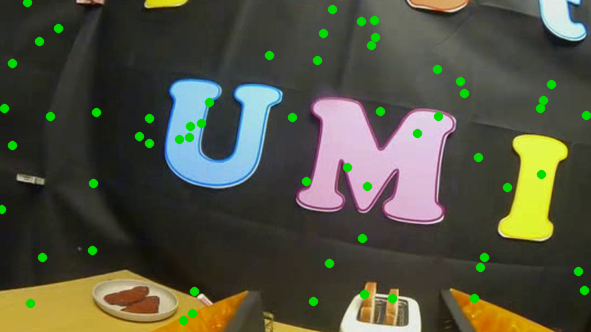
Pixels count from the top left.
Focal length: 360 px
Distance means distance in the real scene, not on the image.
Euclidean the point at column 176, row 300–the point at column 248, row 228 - 10.5 inches
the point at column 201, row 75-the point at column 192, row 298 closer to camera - The point at column 192, row 298
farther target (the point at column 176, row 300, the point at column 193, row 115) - The point at column 193, row 115
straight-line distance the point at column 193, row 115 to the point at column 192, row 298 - 21.1 inches
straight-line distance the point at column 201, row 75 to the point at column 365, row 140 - 19.4 inches
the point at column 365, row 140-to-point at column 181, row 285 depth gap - 4.7 inches
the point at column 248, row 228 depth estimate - 33.4 inches
